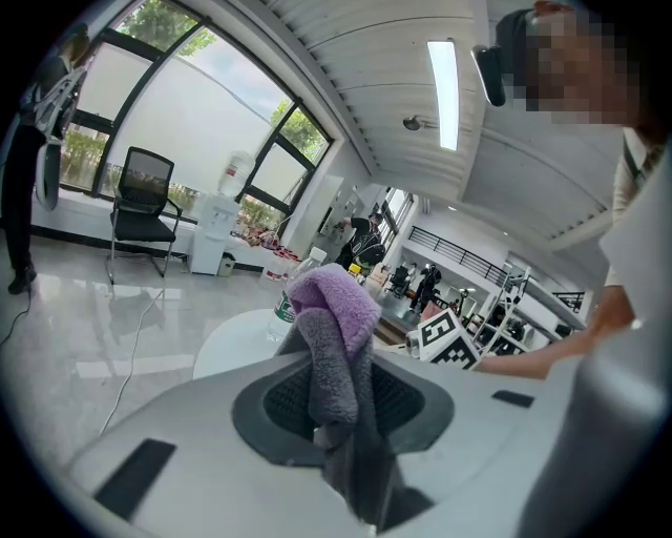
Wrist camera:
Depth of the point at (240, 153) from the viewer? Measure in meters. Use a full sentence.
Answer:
The camera sees the point at (240, 153) at a depth of 1.21 m.
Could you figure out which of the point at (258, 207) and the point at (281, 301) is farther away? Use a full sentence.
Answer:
In terms of distance to the camera, between the point at (258, 207) and the point at (281, 301) the larger belongs to the point at (258, 207).
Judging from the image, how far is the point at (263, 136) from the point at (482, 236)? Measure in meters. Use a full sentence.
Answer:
The point at (263, 136) and the point at (482, 236) are 8.85 m apart.
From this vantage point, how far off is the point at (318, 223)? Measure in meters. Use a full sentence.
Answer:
Looking through the camera, the point at (318, 223) is about 2.29 m away.
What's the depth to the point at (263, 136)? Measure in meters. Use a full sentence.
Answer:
The point at (263, 136) has a depth from the camera of 1.66 m.
